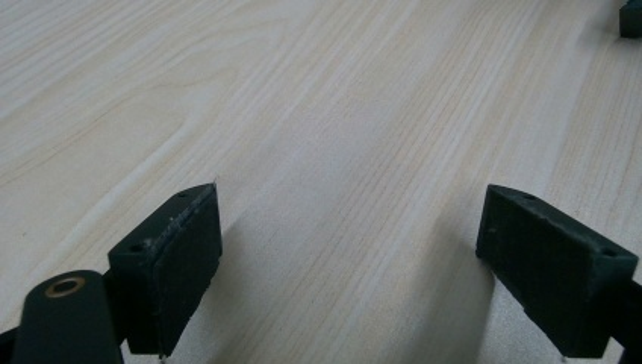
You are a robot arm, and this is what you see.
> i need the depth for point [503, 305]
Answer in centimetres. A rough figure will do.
10 centimetres.
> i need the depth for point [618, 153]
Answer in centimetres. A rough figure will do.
12 centimetres.
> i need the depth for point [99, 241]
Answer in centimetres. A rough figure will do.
10 centimetres.
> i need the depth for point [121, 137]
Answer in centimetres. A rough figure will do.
12 centimetres.
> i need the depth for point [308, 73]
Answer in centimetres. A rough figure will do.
14 centimetres.
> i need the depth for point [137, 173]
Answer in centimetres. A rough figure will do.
12 centimetres.
